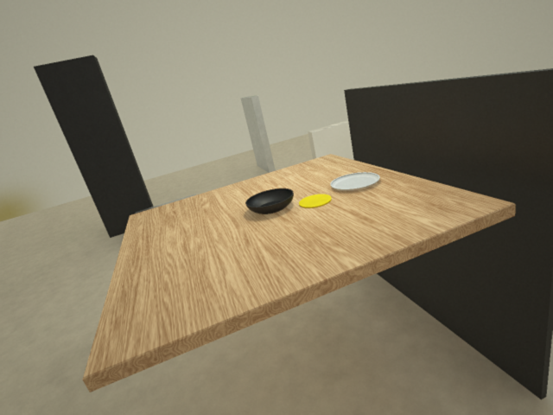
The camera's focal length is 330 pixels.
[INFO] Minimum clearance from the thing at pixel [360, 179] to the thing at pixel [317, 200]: 3.2 cm
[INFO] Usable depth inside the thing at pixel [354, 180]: 1.0 cm
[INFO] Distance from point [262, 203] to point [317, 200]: 17.3 cm
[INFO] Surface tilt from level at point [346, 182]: 2 deg
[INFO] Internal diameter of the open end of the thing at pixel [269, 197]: 13.6 cm
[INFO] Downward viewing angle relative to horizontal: 20 deg
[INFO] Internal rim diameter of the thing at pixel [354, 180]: 13.8 cm
